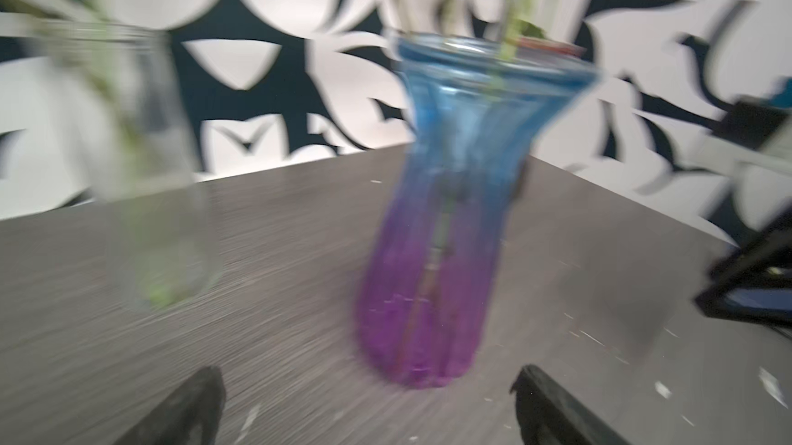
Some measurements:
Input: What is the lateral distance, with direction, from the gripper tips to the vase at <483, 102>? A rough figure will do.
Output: Right 2in
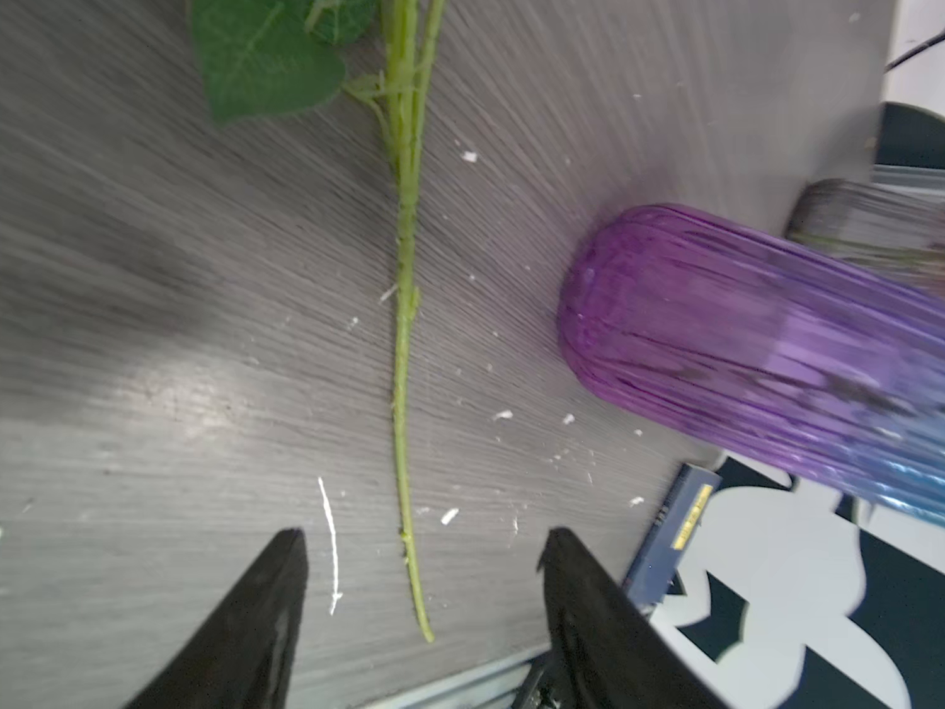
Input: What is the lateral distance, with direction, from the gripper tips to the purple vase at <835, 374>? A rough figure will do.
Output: Right 6in
